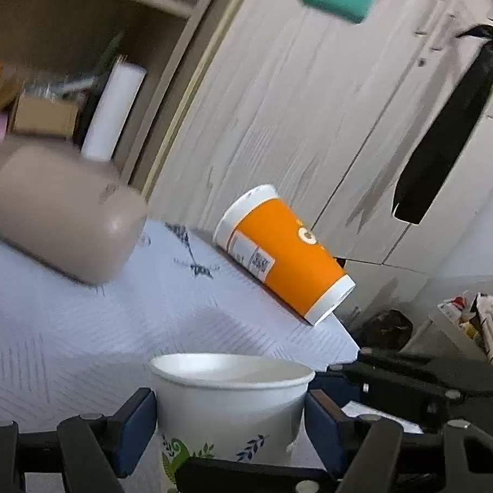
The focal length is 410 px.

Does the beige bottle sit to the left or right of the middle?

Left

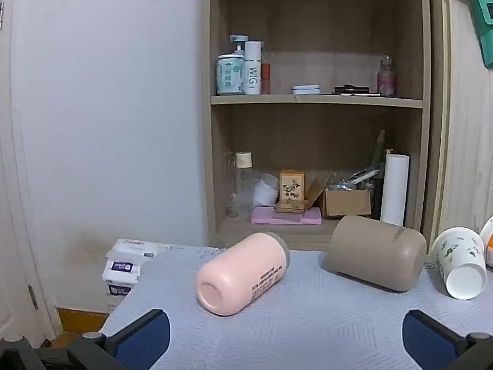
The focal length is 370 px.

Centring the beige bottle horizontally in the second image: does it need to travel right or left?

Left

